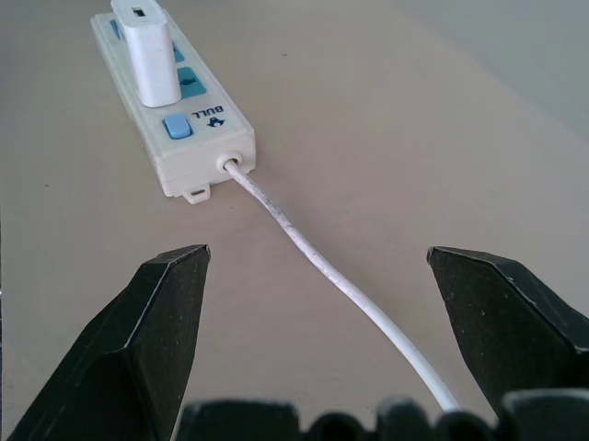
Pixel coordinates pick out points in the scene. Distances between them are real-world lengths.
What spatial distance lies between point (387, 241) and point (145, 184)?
5.94 inches

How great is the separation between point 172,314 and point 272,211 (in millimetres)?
136

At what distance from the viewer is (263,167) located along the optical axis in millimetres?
241

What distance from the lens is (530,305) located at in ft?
0.212

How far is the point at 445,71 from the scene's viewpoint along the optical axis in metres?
0.336

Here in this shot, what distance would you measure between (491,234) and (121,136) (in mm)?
251

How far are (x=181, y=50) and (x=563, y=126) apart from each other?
310mm

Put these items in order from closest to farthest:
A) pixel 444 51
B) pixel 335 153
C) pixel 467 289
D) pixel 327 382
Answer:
pixel 467 289
pixel 327 382
pixel 335 153
pixel 444 51

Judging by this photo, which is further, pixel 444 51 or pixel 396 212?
pixel 444 51

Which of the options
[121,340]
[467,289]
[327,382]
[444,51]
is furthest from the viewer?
[444,51]

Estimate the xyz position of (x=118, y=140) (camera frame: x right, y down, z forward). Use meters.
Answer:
(-0.116, -0.055, 0.245)

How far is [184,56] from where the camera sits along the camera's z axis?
0.247 m

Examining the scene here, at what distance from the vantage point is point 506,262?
75mm

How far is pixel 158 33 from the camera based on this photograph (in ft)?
0.603

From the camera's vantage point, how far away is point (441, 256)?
3.90 inches

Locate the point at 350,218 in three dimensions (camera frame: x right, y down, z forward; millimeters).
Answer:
(36, -1, 219)

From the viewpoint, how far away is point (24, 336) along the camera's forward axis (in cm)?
16.3

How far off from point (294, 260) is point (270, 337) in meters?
0.046

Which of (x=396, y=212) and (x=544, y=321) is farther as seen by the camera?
(x=396, y=212)

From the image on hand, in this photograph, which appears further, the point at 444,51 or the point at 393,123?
the point at 444,51

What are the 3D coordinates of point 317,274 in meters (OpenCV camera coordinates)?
(0.015, 0.028, 0.192)

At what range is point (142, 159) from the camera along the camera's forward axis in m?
0.237

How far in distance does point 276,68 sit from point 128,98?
14.1 cm
